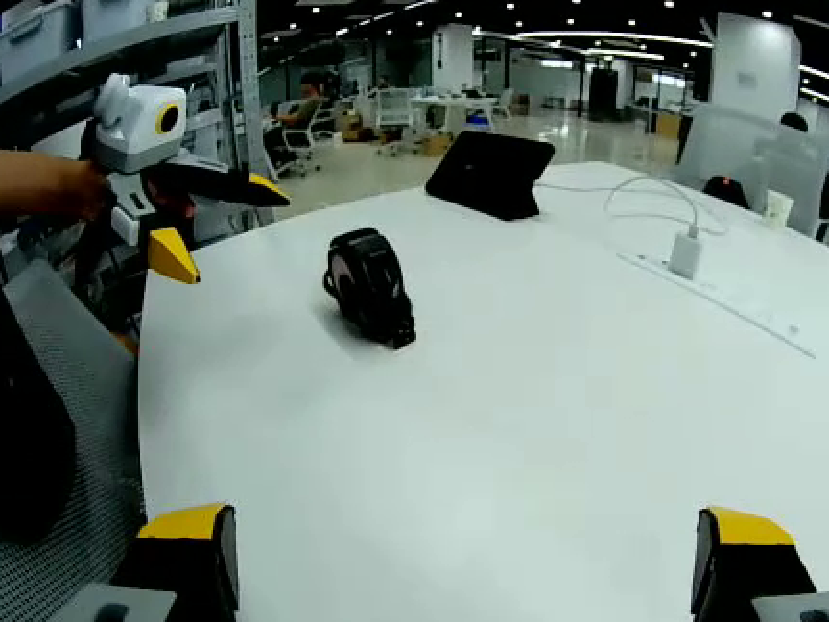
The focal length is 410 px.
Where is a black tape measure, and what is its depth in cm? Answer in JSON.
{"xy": [361, 279], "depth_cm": 32.9}
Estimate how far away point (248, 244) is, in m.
0.56
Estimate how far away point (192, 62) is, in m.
1.44
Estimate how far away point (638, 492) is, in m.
0.22
